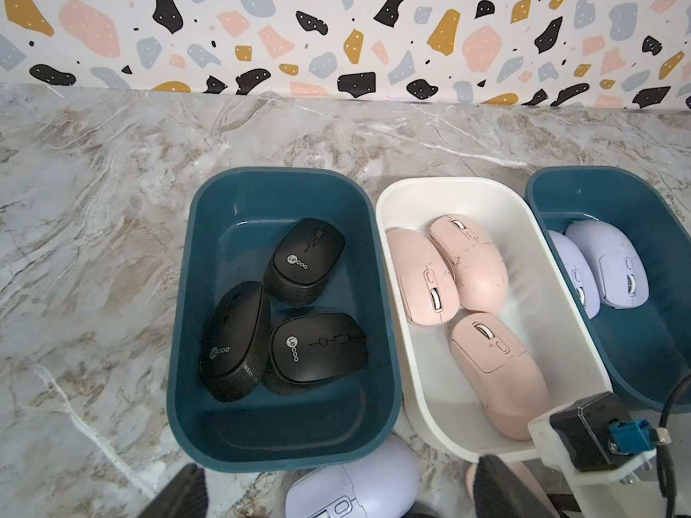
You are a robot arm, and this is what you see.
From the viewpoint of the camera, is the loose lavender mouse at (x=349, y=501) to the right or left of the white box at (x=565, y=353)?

left

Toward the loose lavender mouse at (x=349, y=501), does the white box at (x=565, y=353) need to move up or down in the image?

down

